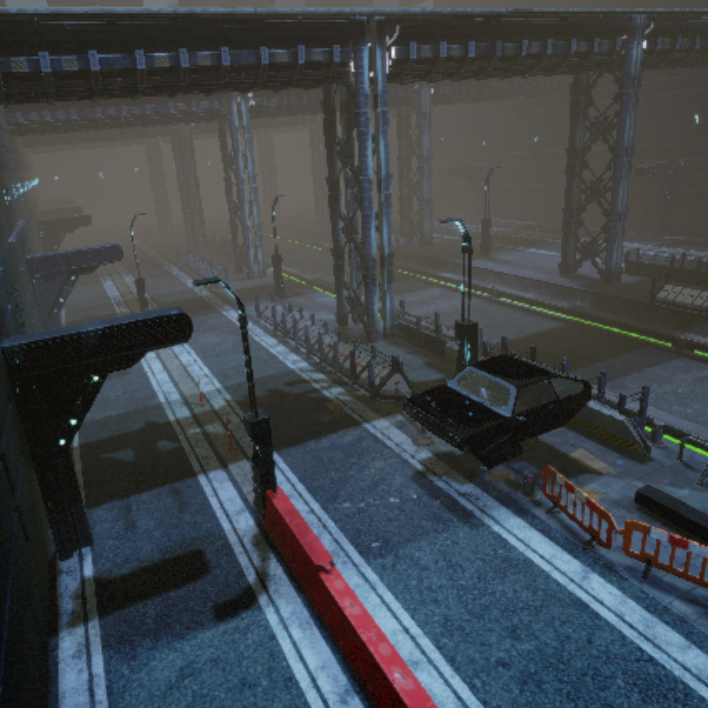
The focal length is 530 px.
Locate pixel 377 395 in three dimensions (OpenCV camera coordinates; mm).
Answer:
(634, 1289, 17566)

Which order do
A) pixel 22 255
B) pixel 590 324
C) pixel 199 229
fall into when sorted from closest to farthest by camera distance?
pixel 22 255 < pixel 590 324 < pixel 199 229

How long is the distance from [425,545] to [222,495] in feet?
16.3

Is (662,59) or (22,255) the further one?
(662,59)

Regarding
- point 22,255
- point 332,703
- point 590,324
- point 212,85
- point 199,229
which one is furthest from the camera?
point 199,229

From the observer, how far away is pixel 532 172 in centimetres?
4705

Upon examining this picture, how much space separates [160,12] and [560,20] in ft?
53.5

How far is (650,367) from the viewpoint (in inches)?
858

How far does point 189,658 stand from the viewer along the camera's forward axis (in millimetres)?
8945

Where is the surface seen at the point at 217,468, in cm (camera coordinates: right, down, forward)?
(-374, 306, 1417)

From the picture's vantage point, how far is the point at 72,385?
10.0 meters

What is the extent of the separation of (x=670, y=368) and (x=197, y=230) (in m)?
39.9

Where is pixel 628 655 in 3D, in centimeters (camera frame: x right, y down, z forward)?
(415, 463, 919)

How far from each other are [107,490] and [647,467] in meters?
13.3

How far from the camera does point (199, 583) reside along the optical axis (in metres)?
10.5

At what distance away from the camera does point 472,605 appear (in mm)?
10041

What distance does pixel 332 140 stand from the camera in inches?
846

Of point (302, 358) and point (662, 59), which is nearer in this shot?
point (302, 358)

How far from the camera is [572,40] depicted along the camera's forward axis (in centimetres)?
2274

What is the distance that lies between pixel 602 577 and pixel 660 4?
56.4 metres

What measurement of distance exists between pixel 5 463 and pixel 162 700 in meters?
4.40

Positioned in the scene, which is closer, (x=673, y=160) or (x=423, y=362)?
(x=423, y=362)

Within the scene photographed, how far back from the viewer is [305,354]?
21.7m
